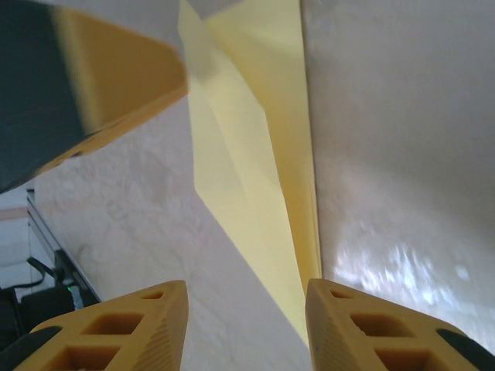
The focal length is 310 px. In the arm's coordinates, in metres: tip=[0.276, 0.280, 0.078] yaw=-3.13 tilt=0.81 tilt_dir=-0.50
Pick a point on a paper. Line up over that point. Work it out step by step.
Paper: pixel (253, 158)
Where the gripper would land: (346, 245)
Error right in the image ≈ -0.059 m
Error up in the image ≈ 0.040 m
Image right, in the arm's axes = (cos(yaw), sin(yaw)) = (cos(-3.13), sin(-3.13)) = (-1.000, -0.012)
Image up, in the arm's axes = (-sin(yaw), cos(yaw)) = (0.012, -1.000)
Move = error right × image right + error up × image up = -0.059 × (-1.000, -0.012) + 0.040 × (0.012, -1.000) = (0.059, -0.039) m
Target = tip + move = (0.276, 0.280) + (0.059, -0.039) = (0.335, 0.241) m
Distance to move = √(0.059² + (-0.039)²) = 0.071 m
Lined up already (within 0.02 m)? 0.071 ≥ 0.02, so no
